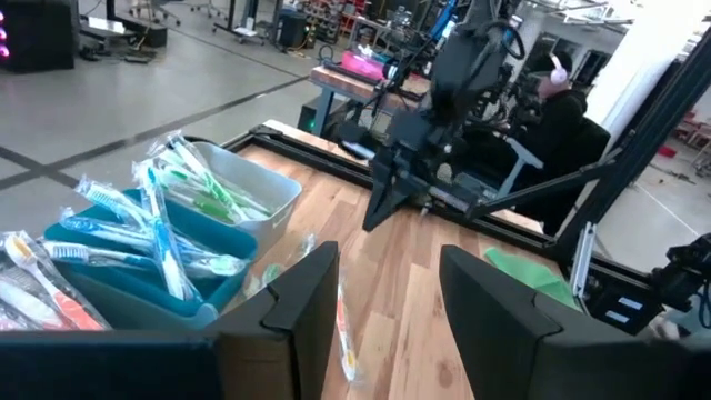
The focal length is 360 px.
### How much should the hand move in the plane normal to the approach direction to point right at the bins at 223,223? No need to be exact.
The sideways and vertical offset from the gripper's axis to the bins at 223,223 is 0.18 meters to the left and 0.12 meters down.

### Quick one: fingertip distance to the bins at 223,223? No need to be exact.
Measured at the fingertips, my distance to the bins at 223,223 is 0.38 meters.

